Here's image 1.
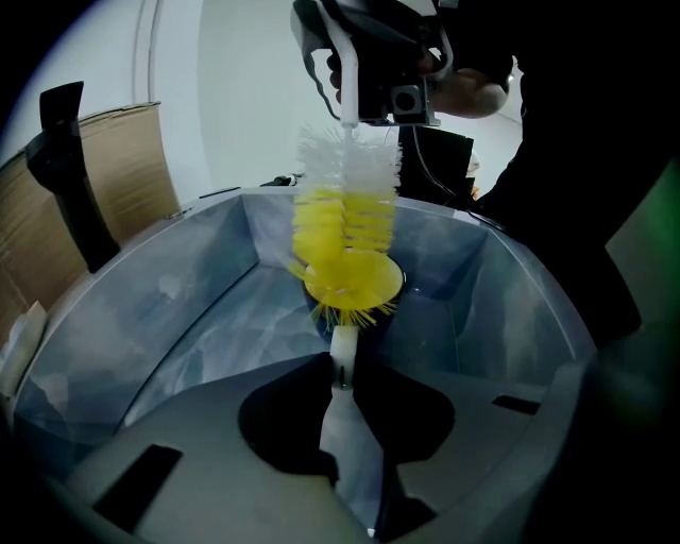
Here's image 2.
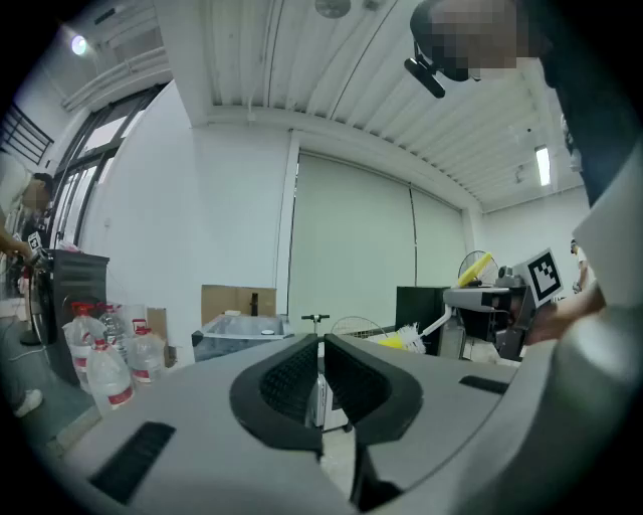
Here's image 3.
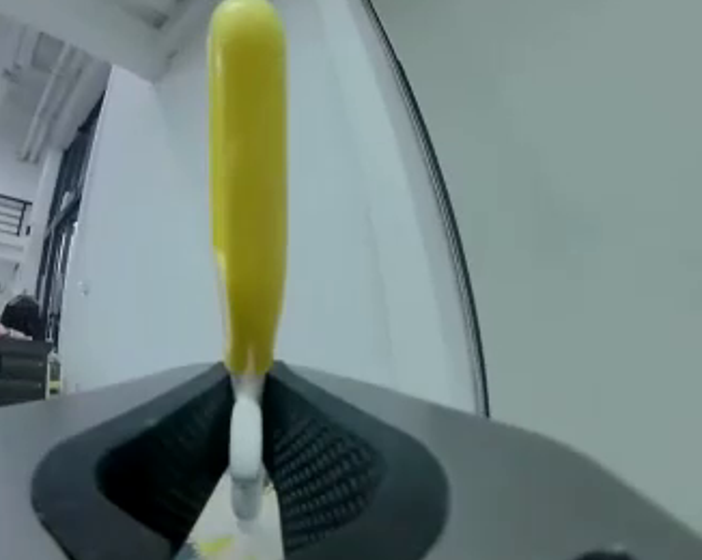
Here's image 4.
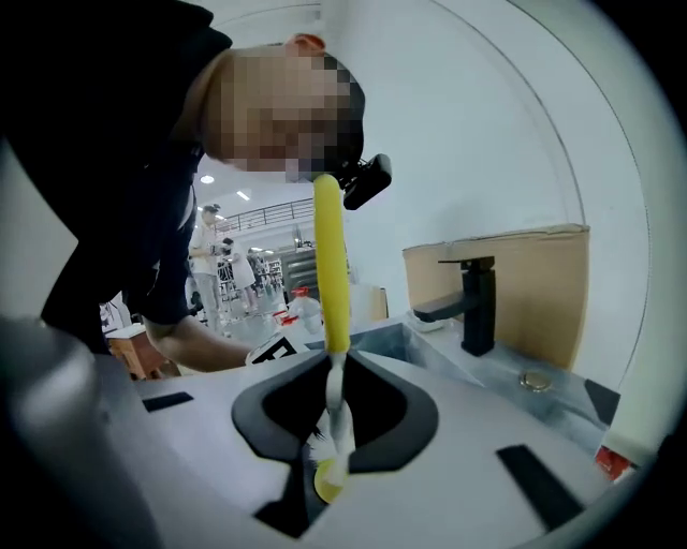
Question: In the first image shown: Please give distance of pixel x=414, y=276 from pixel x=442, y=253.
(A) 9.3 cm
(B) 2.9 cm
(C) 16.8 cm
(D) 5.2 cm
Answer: (D) 5.2 cm

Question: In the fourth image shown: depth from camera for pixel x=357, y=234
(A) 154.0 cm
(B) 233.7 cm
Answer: (A) 154.0 cm

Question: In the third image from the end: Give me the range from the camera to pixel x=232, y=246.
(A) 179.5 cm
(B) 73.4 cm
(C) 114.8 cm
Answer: (C) 114.8 cm

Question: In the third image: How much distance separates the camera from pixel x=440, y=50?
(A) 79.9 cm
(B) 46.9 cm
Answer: (A) 79.9 cm

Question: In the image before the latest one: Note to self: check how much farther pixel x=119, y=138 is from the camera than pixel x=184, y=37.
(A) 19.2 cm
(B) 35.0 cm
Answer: (B) 35.0 cm

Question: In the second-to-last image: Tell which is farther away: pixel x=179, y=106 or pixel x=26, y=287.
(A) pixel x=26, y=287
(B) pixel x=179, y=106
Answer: (A) pixel x=26, y=287

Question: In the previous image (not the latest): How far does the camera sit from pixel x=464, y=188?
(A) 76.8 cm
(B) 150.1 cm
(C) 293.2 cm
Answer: (A) 76.8 cm

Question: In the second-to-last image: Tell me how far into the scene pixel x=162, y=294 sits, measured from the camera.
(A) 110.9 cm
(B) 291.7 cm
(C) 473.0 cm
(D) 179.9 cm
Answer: (A) 110.9 cm

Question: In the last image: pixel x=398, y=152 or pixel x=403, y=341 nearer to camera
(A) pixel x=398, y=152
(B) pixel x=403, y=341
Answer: (B) pixel x=403, y=341

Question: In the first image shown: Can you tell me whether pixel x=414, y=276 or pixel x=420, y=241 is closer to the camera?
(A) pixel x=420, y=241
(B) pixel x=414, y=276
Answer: (A) pixel x=420, y=241

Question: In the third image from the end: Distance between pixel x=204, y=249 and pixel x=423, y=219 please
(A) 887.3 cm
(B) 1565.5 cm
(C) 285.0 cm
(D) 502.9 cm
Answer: (C) 285.0 cm

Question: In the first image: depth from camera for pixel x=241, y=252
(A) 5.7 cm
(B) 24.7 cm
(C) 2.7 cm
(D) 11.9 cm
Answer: (B) 24.7 cm

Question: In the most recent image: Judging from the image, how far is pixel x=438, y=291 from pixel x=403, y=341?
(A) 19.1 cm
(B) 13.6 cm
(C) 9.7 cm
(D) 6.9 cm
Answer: (A) 19.1 cm

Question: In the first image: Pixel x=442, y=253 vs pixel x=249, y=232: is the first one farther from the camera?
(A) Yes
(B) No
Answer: (B) No

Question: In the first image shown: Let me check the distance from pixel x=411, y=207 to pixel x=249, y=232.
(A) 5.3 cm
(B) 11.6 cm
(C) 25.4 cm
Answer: (C) 25.4 cm

